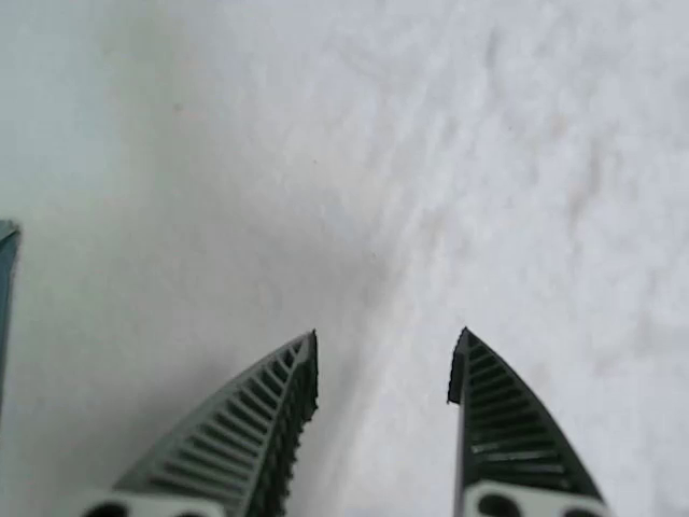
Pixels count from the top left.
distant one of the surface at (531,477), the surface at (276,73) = The surface at (276,73).
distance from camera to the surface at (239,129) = 0.16m.
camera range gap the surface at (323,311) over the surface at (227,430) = 0.07m.
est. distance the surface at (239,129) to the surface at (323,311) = 0.07m.
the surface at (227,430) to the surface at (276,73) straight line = 0.12m.
